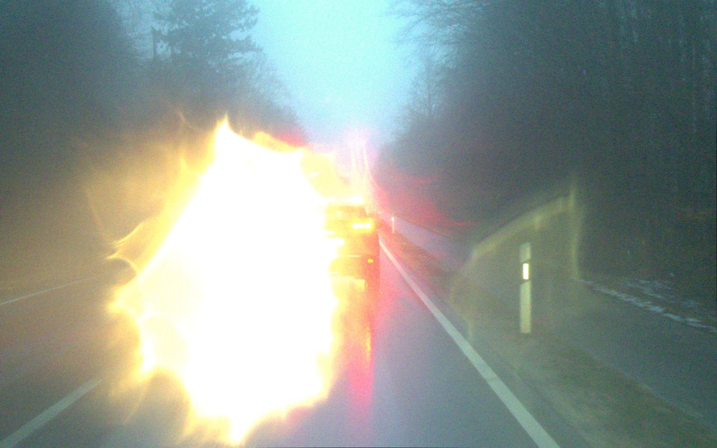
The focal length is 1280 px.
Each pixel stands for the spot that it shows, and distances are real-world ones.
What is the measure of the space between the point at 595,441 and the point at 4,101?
3289 centimetres

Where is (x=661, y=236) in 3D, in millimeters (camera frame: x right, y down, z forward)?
(8689, 482, 36405)

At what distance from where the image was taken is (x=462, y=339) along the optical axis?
48.3 feet

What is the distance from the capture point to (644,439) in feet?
28.8

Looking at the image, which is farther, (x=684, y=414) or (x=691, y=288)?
(x=691, y=288)

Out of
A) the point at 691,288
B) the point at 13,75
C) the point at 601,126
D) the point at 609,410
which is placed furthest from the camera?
the point at 601,126

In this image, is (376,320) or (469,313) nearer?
(469,313)

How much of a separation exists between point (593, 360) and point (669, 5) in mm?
21512

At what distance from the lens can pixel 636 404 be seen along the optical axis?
388 inches

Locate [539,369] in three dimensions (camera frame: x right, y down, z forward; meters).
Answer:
(1.72, 1.40, 12.03)

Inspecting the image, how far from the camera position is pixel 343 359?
20.9 m

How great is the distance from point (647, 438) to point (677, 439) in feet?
0.72

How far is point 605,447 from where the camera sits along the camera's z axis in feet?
27.8

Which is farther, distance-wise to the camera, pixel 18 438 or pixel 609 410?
pixel 609 410

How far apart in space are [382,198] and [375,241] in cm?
72

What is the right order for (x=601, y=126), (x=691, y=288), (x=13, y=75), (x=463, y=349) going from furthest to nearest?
(x=601, y=126), (x=13, y=75), (x=691, y=288), (x=463, y=349)

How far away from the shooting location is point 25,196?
55091mm

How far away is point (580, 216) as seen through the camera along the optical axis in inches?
585

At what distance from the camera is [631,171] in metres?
45.5

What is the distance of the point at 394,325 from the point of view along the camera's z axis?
2082 centimetres

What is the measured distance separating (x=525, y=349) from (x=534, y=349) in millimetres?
253

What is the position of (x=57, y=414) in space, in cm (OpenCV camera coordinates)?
(-211, 138, 906)

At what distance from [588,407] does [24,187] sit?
158 feet
